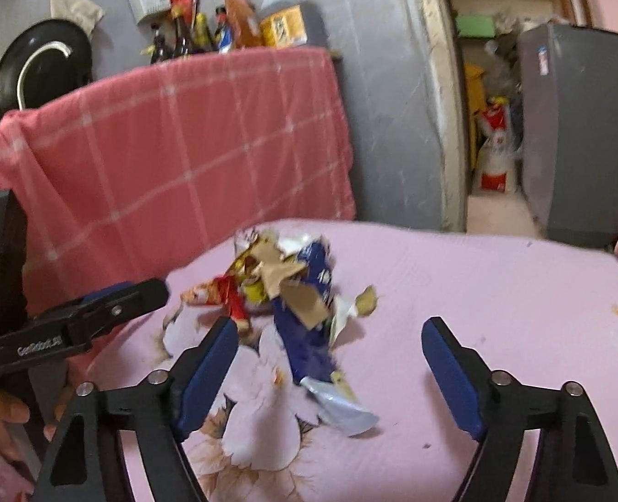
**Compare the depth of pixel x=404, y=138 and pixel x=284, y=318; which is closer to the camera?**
pixel x=284, y=318

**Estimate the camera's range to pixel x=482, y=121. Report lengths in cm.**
114.0

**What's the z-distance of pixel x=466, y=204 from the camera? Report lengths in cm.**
69.1

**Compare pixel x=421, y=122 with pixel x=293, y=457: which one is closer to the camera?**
pixel x=293, y=457

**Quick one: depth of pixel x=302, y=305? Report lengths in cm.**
17.0

